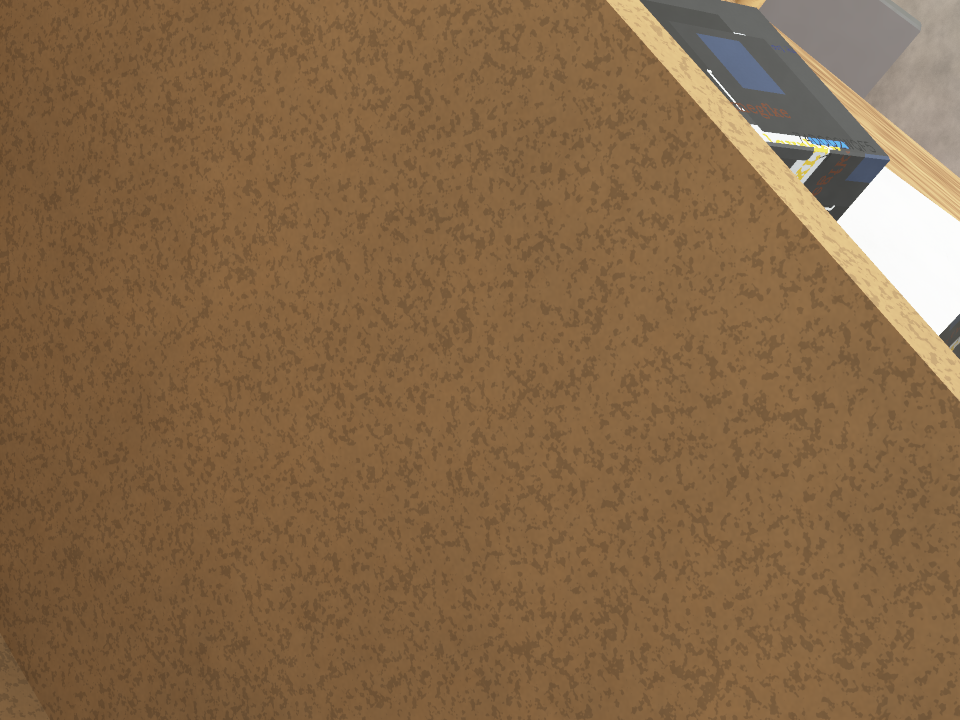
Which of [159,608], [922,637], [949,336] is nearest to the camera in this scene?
[922,637]

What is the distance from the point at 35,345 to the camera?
344mm

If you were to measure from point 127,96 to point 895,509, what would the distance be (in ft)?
0.50

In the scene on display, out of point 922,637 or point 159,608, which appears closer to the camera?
point 922,637

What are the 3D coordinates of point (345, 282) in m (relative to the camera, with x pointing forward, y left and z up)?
(0.295, 0.020, 0.012)

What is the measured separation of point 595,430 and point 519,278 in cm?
2.4

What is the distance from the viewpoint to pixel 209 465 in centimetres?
31.7

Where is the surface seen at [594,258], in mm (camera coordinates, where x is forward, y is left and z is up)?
(265, -15, 14)

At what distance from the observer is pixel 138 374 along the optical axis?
32.7cm

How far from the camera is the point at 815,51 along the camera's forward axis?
10.656 feet

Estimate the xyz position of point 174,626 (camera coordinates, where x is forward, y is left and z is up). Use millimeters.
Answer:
(324, 50, -44)

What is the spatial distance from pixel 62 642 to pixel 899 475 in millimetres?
166

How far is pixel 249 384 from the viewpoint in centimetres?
31.0

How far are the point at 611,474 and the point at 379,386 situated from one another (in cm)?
4.3

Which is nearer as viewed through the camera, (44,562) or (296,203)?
(296,203)

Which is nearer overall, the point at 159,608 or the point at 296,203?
the point at 296,203

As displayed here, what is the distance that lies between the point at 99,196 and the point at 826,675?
15.2 cm

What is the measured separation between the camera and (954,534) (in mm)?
234

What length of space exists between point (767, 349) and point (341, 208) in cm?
7.6

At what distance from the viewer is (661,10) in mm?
592

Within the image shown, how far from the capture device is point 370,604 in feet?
0.97

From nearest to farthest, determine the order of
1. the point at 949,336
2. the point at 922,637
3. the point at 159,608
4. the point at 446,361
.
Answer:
the point at 922,637 → the point at 446,361 → the point at 159,608 → the point at 949,336

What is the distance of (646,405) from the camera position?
0.26m
